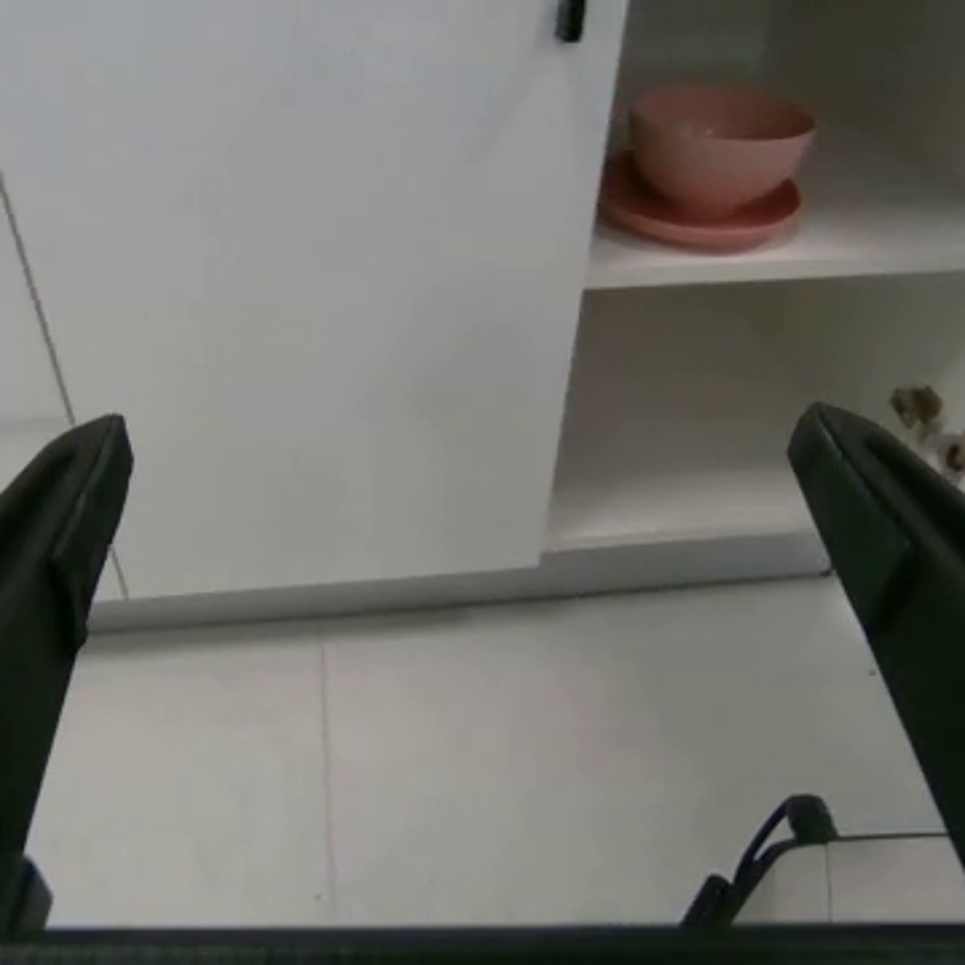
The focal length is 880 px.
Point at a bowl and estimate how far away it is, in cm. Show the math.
Position in the image: (703, 151)
Edge pixels: (633, 151), (805, 151)
Size in pixels = 805 - 633 = 172 px
True size ≈ 12.9 cm
Depth = focal length * true size / size in pixels = 880 * 12.9 / 172 = 66.0 cm
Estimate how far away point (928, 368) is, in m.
0.826
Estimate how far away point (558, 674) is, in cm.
87.6
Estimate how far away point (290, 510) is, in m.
0.748
